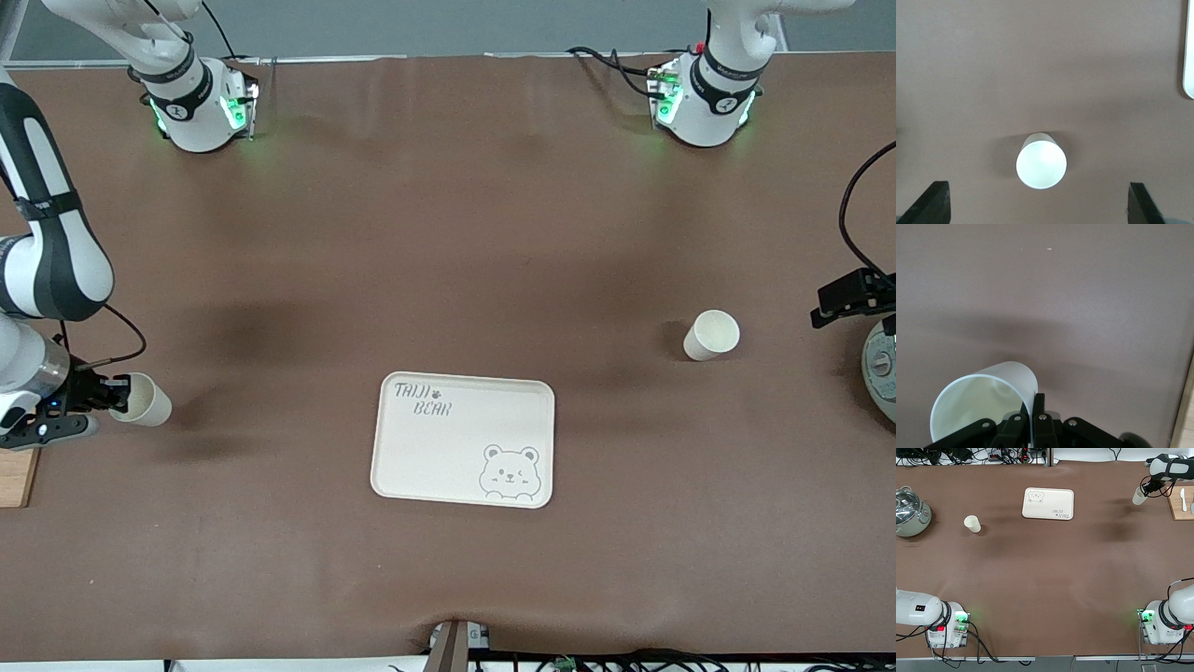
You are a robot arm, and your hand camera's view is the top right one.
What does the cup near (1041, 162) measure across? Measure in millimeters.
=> approximately 81 mm
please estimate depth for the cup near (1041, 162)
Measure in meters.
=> approximately 0.458 m
